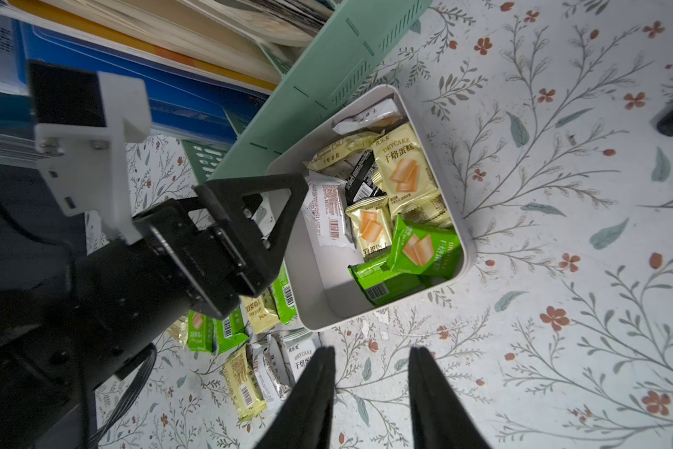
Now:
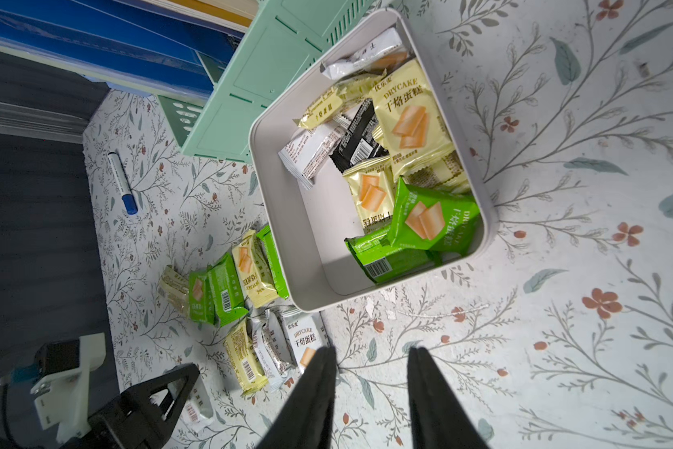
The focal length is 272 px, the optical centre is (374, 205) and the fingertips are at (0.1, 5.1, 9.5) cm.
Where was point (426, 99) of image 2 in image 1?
[417, 154]
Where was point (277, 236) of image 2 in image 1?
[285, 263]
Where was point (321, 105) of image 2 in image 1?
[329, 152]
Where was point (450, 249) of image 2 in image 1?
[438, 274]
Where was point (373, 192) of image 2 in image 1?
[371, 226]
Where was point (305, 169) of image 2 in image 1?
[311, 203]
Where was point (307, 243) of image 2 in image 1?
[312, 271]
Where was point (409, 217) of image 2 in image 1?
[406, 247]
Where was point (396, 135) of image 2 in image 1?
[393, 181]
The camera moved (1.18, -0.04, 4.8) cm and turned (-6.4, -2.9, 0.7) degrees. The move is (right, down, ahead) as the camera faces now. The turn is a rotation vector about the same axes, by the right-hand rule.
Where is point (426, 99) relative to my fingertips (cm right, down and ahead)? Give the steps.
Same point in image 1: (417, 154)
Lens distortion: small, but non-square pixels can throw off triangulation
Depth by eye ≈ 20.1 cm
Right of the camera ≈ 3.9 cm
Down from the camera ≈ -7.3 cm
From the fingertips = (right, down, depth) − fingertips = (3.9, -7.3, 20.1) − (0.1, 5.1, 9.5) = (3.8, -12.4, 10.6) cm
Would the fingertips close on that exact spot? no
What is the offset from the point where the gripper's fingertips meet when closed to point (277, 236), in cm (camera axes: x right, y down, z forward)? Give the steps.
Same point in image 1: (285, 263)
Lens distortion: small
With the camera's turn undone = (285, 263) rotated by (6.4, 2.9, -0.7) degrees = (302, 232)
Shift in x = 302 − 277 = 25 px
Pixels from centre = 302 − 374 = -72 px
Depth = (focal length × move right − pixels from centre × move ahead) ÷ shift = (272 × 1.18 − (-72) × 4.8) ÷ 25 = (320.96 − (-345.6)) ÷ 25 = 666.56 ÷ 25 = 26.7 cm
Right of the camera ≈ -9.4 cm
Down from the camera ≈ 2.8 cm
From the fingertips = (right, down, depth) − fingertips = (-9.4, 2.8, 26.7) − (0.1, 5.1, 9.5) = (-9.5, -2.3, 17.2) cm
Would the fingertips close on that exact spot? no
